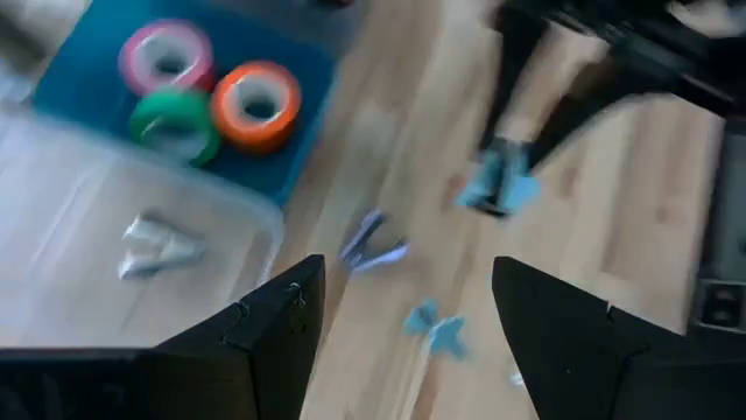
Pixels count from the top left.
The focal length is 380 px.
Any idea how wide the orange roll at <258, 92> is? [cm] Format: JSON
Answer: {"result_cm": 6.4}
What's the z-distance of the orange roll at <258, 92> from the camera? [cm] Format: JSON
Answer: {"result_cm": 29.7}
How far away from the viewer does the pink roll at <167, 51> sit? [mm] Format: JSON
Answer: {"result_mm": 295}
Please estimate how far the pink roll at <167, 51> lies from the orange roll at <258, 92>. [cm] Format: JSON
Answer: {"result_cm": 7.9}
